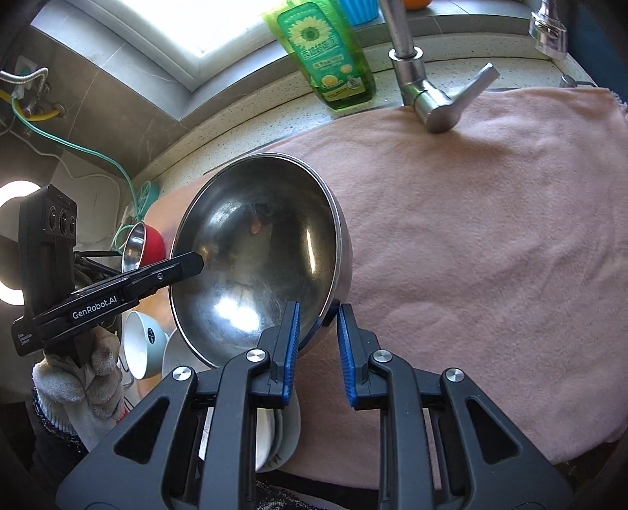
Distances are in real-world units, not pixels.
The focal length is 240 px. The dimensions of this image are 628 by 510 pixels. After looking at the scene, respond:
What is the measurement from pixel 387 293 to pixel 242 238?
0.132m

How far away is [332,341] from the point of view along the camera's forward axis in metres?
0.210

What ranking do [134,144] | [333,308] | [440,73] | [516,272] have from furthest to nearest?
[134,144]
[440,73]
[516,272]
[333,308]

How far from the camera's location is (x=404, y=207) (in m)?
0.212

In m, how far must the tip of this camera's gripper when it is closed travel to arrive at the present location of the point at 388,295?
0.094

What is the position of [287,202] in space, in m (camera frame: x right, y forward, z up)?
(-0.020, 0.175, 0.033)

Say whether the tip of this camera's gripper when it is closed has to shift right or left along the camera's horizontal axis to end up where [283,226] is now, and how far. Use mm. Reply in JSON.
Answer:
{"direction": "left", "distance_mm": 24}

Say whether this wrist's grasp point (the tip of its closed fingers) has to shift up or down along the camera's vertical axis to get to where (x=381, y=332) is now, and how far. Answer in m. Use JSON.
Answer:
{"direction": "down", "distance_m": 0.036}

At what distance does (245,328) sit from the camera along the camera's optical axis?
171 millimetres

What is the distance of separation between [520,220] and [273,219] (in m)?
0.217

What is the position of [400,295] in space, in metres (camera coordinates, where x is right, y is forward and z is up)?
(0.073, 0.195, -0.041)

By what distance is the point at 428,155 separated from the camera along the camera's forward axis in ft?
0.689

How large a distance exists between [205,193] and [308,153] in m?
0.149

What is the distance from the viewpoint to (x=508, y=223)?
0.163 metres

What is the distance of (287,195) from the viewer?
0.567 ft

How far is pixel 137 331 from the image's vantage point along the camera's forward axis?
12.06 inches

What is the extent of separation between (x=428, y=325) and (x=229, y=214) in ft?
0.626

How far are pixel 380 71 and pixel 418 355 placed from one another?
0.409 meters

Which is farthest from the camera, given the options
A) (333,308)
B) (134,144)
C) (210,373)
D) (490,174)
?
(134,144)

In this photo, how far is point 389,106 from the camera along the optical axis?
28.9 cm

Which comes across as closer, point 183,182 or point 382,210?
point 382,210

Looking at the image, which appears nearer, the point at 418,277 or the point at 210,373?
the point at 210,373

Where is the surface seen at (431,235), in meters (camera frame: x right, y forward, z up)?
(0.102, 0.195, 0.010)

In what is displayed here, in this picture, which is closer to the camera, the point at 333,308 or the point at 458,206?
the point at 333,308

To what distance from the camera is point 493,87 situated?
0.217 m

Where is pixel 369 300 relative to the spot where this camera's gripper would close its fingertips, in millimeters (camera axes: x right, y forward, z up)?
(47, 78, -10)

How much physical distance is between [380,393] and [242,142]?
17.65 inches
